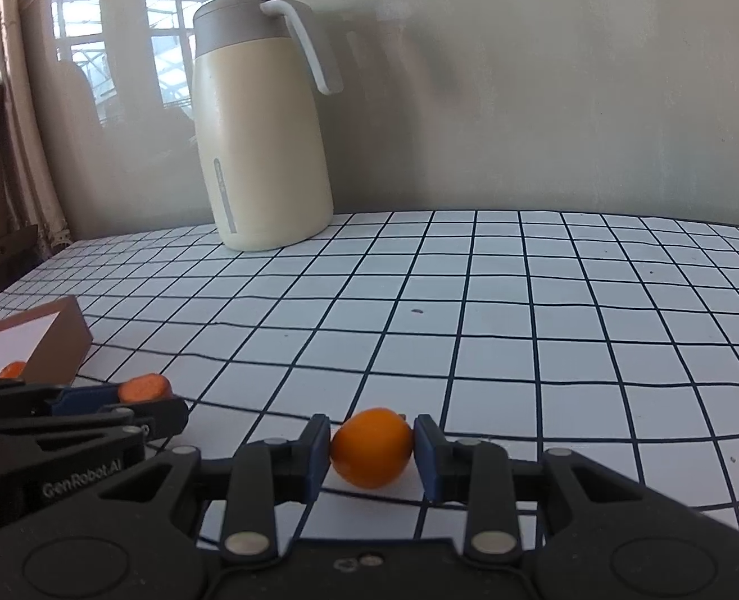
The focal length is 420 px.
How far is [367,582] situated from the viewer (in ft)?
0.156

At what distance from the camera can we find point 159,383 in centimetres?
18.9

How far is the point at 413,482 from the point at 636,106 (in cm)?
45.6

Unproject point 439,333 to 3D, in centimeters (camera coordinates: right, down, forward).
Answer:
(4.4, 2.1, 26.2)

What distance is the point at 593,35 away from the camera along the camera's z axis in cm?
34.4

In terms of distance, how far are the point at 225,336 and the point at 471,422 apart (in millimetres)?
188

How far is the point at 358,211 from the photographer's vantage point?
527mm

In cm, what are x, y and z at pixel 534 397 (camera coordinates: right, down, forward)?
(8.4, 4.9, 19.9)

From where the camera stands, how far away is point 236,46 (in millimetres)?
335

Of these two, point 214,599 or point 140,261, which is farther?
point 140,261

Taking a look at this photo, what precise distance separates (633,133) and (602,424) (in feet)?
1.230

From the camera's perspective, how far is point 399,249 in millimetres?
384

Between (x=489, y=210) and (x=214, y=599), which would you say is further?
(x=489, y=210)

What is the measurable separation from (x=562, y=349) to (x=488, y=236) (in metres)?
0.181

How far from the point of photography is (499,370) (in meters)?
0.222

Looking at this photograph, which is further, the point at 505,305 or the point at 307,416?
the point at 505,305

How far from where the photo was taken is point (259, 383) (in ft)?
0.794
